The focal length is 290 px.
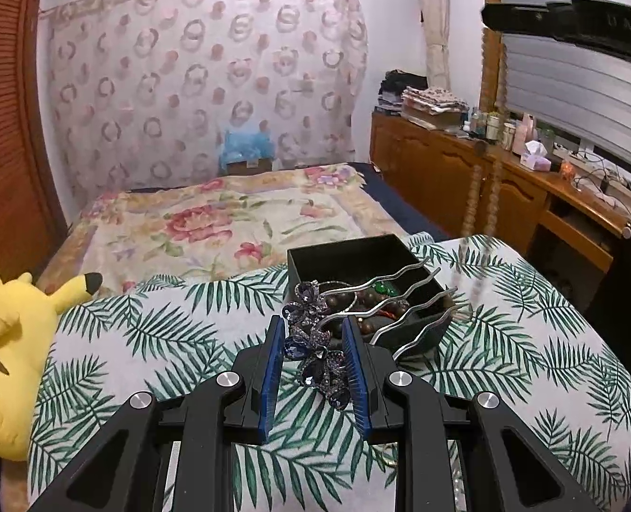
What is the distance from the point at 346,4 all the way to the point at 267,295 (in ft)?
7.16

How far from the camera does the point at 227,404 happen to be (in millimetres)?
71

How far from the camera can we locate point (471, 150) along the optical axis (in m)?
1.28

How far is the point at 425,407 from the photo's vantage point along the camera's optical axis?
0.217ft

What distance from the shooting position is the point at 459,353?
26.1cm

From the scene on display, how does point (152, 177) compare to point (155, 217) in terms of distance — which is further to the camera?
point (152, 177)

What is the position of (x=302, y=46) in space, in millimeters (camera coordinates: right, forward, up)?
(-86, 1615, 1427)

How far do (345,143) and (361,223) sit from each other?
1.27 meters

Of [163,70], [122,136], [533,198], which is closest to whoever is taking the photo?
[533,198]

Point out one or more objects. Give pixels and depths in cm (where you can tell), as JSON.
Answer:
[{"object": "necklace", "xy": [493, 209]}, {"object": "purple jewelled hair comb", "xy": [315, 346], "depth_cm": 12.7}, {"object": "open black jewelry box", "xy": [362, 256], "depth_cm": 33.0}, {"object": "palm-leaf cloth", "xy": [173, 346], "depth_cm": 25.9}, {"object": "floral bedspread", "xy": [220, 223], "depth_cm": 102.7}, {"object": "wooden dresser", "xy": [480, 171], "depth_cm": 124.6}]

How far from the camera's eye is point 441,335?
0.839ft

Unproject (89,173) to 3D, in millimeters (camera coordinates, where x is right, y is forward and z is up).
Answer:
(-1621, 1555, 587)

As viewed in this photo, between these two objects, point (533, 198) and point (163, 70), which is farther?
point (163, 70)

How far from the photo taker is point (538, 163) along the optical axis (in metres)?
1.00

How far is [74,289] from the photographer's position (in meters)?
0.50

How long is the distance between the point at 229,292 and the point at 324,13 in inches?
82.11

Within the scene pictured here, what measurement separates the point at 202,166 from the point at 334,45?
1.29 metres

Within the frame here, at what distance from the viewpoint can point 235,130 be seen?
1.83 metres
